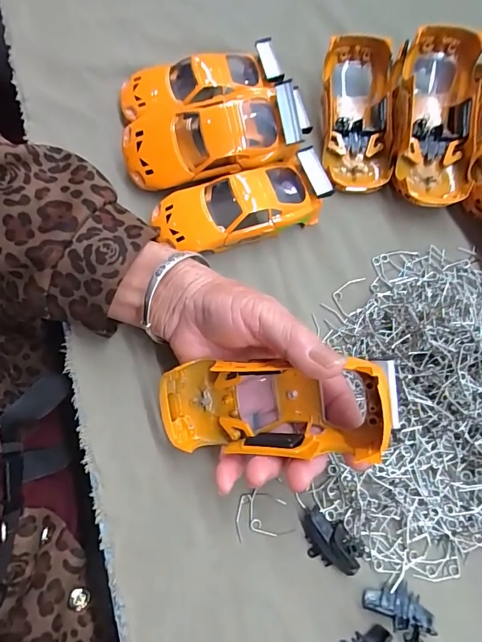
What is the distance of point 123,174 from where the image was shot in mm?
341

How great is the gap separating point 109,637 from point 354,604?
0.197 metres

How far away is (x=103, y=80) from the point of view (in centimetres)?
36.4

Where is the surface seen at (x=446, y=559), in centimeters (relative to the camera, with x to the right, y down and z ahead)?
(12.6, 14.7, 25.6)

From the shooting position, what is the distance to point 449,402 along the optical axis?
0.270 meters

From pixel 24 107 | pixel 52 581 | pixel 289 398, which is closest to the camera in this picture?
pixel 289 398

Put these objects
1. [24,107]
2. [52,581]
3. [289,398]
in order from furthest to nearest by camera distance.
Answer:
[24,107]
[52,581]
[289,398]

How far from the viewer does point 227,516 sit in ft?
0.870

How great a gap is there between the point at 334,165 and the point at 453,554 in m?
0.293

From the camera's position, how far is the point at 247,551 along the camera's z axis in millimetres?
258

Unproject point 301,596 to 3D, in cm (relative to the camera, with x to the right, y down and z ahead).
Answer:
(3.6, 16.4, 24.9)

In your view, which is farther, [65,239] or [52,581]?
[52,581]

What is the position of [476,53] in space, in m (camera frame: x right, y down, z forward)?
(0.178, -0.202, 0.315)

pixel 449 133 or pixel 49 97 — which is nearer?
pixel 449 133

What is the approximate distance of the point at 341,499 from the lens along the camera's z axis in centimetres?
26.3

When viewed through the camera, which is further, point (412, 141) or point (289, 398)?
point (412, 141)

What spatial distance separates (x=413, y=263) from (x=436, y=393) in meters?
0.105

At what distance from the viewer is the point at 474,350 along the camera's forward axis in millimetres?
267

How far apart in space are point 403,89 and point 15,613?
1.588ft

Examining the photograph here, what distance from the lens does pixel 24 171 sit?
10.55 inches

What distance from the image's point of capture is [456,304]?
0.283 metres

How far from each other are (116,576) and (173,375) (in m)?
0.123

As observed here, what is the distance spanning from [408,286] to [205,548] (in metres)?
0.229
